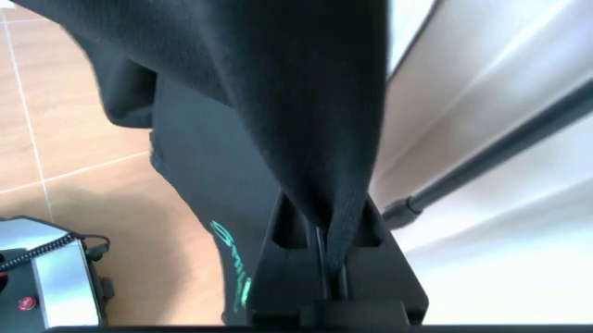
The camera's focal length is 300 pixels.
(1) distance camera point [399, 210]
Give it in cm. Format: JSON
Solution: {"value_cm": 35.1}
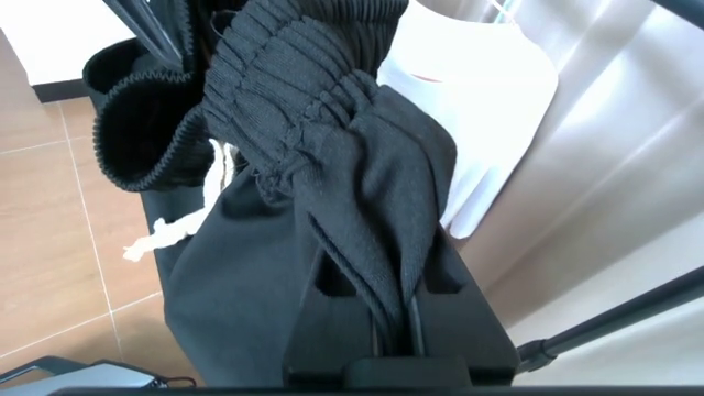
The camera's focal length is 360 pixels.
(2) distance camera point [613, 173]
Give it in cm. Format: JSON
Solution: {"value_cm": 52.7}
